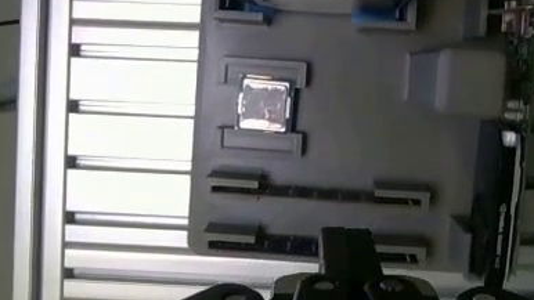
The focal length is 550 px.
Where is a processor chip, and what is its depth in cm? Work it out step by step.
Location: (266, 98)
Edge pixels: (263, 130), (266, 78)
Size in the image = √((266 − 263)² + (130 − 78)²) = 52 px
Actual size ≈ 3.4 cm
Distance = focal length × actual size ÷ size in the image = 550 × 3.4 ÷ 52 = 36.0 cm
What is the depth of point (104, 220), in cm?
38.2
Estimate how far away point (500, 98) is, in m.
0.23
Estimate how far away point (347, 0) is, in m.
0.31
